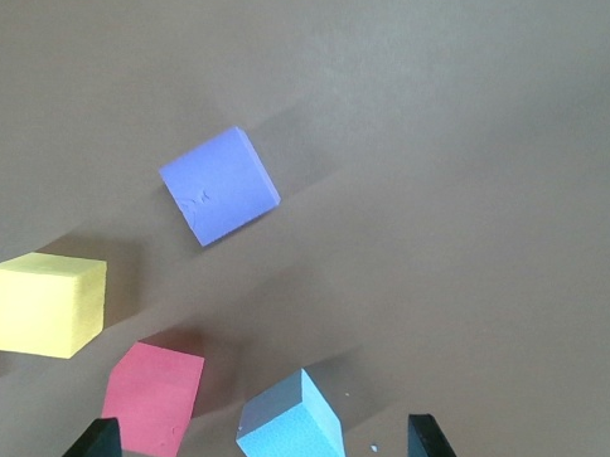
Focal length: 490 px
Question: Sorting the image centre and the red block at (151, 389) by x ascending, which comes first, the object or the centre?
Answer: The object

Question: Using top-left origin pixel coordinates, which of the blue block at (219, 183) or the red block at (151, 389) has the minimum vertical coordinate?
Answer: The blue block

